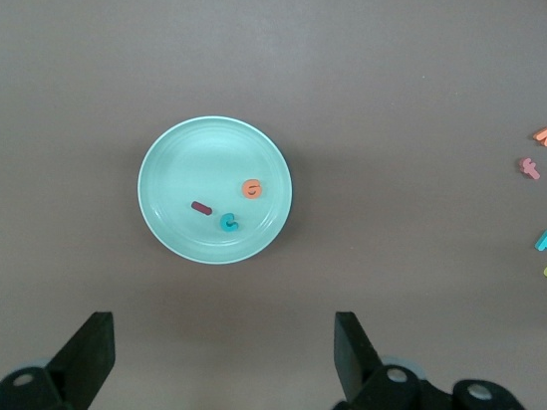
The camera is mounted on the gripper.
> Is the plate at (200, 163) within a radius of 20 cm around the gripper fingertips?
No.
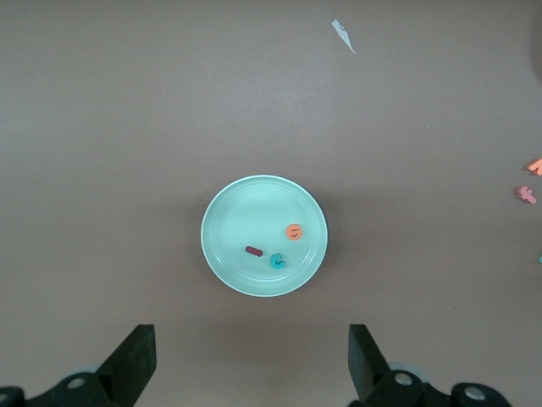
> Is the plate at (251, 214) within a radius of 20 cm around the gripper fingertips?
No.
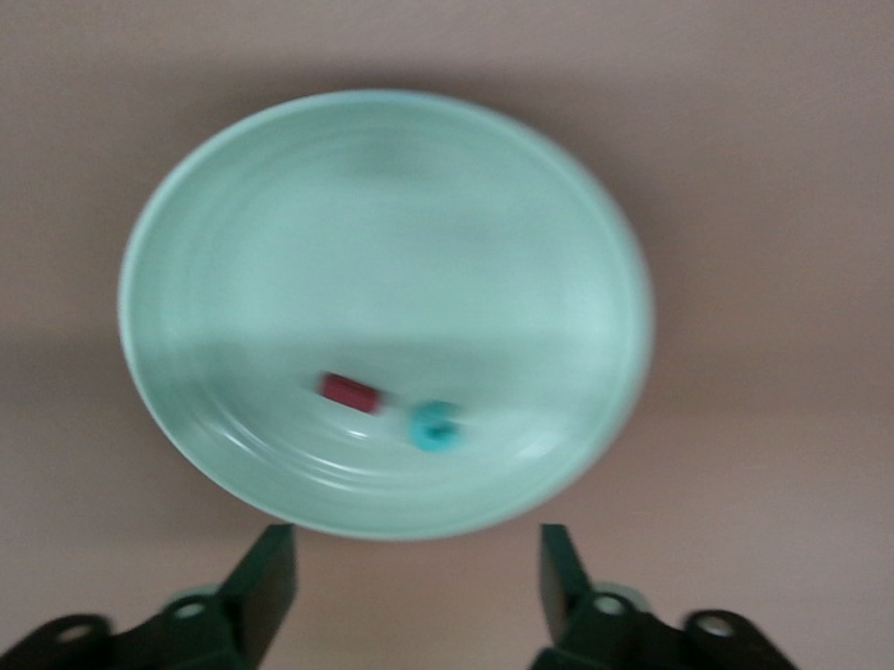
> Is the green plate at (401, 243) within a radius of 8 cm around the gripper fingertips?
No.
